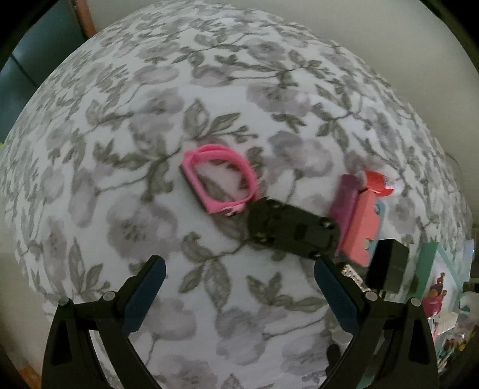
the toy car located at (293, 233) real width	3.4 centimeters.
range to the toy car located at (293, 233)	13.0 centimeters.
